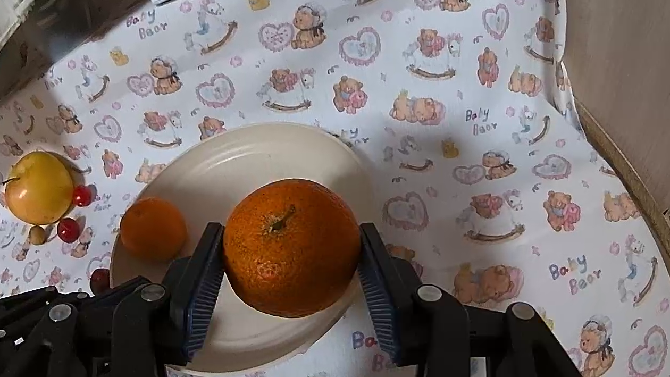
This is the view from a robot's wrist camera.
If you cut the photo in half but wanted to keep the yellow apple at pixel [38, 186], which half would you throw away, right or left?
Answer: right
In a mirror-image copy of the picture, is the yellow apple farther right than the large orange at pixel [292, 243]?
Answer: yes
